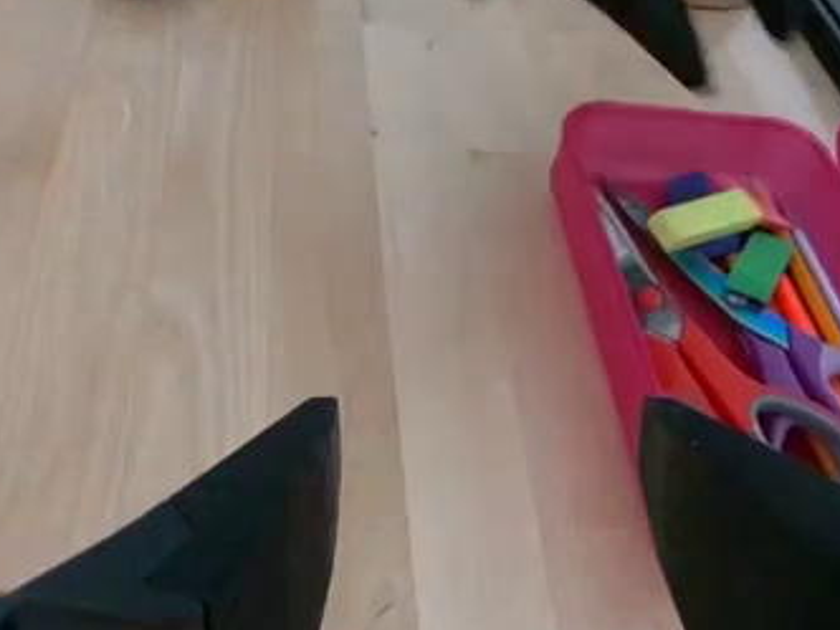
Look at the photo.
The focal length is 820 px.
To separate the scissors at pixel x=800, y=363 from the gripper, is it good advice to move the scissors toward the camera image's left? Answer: No
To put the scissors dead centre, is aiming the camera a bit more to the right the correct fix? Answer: Yes
